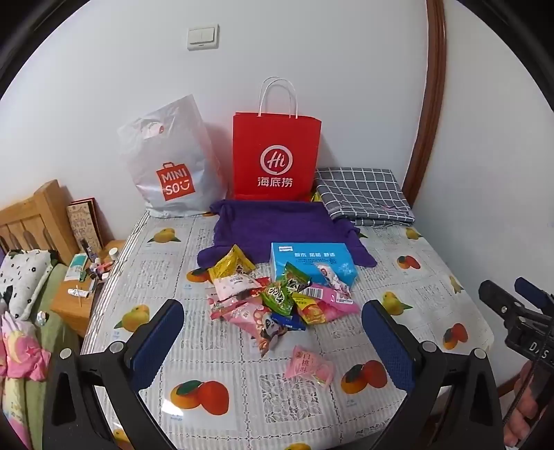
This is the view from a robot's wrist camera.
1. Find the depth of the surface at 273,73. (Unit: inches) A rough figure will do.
approximately 19 inches
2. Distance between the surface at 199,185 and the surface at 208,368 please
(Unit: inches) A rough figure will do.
approximately 17 inches
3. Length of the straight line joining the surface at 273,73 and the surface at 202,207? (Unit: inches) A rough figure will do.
approximately 17 inches
